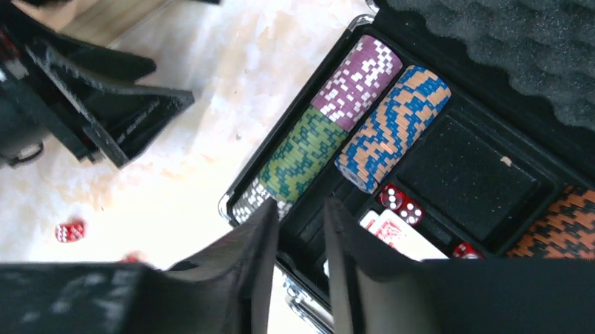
Input: How far apart are the jaw tips and the case near 494,136?
a) 6.8 inches b) 3.2 inches
Output: a)
